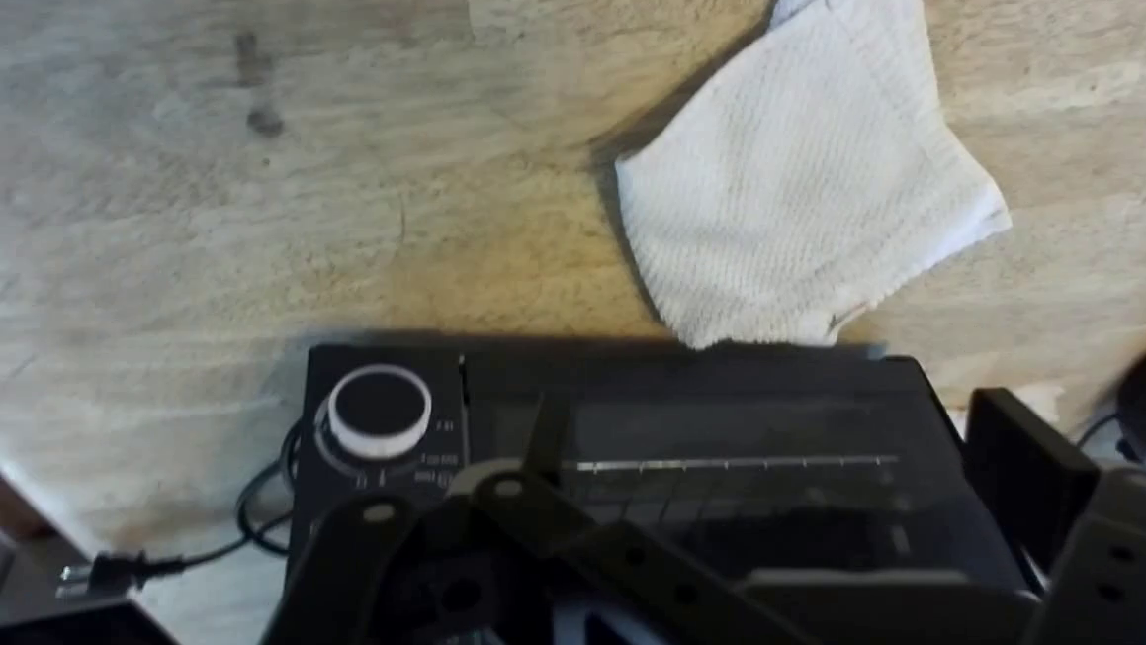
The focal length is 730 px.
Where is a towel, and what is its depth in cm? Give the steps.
Pixel: (790, 194)
Endpoints: (621, 219), (940, 105)
Apparent size = √((940 - 621)² + (219 - 105)²) = 339 px
Actual size ≈ 16.6 cm
Distance from the camera = focal length × actual size / apparent size = 730 × 16.6 / 339 = 35.7 cm
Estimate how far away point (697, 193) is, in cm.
35.9
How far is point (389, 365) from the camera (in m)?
0.347
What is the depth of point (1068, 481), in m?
0.125
